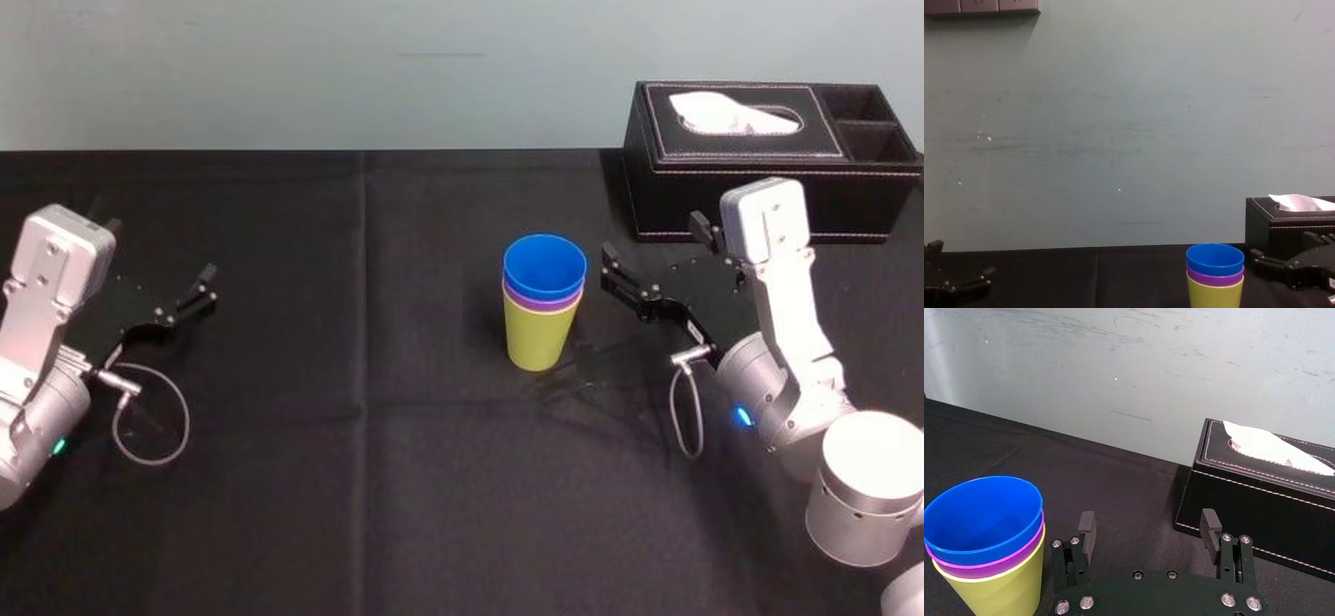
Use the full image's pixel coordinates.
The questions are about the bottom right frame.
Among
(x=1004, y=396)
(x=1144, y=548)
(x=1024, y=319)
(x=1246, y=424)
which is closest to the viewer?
(x=1144, y=548)

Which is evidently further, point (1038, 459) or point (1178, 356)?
point (1178, 356)

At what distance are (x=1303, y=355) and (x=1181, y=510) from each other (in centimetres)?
44.7

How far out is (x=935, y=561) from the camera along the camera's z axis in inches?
5.31

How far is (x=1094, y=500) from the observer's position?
318 mm

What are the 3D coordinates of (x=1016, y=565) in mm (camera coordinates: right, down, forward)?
(-65, 56, 142)

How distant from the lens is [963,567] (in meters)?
0.127

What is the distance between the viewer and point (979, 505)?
175 millimetres

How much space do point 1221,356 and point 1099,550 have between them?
48.5 cm

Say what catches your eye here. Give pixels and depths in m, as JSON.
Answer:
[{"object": "tissue box", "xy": [1258, 494], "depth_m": 0.235}, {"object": "blue cup", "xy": [986, 515], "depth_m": 0.181}]

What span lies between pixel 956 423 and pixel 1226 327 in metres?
0.546

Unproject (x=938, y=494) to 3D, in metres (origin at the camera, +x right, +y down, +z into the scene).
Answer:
(-0.226, 0.033, 0.294)

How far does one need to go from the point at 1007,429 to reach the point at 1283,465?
42.0cm

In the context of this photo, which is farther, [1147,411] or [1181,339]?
[1147,411]

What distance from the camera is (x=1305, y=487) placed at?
0.738ft

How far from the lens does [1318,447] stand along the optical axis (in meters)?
0.301

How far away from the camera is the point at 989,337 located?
698 mm

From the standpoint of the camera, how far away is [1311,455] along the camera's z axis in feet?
0.922
